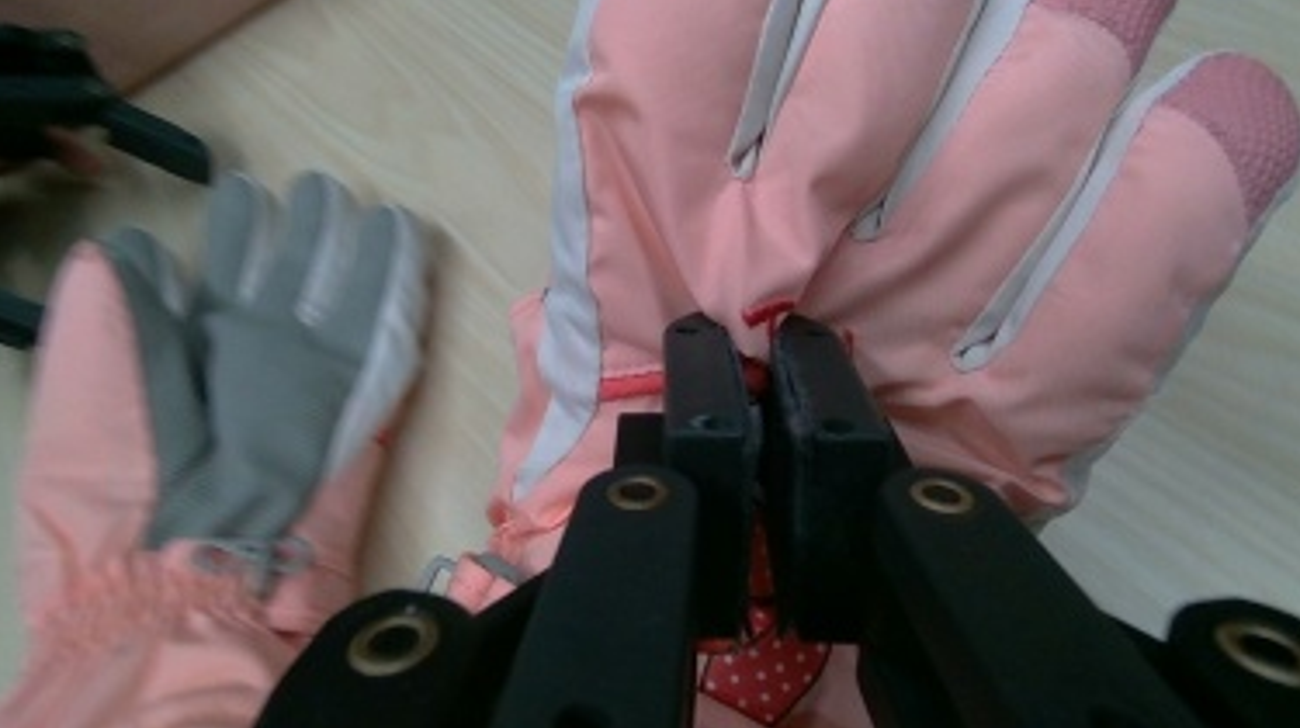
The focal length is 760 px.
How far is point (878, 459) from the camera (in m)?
0.073
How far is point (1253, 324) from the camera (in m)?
0.203
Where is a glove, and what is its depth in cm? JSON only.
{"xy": [223, 386], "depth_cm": 22.8}
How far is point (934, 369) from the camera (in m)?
0.105
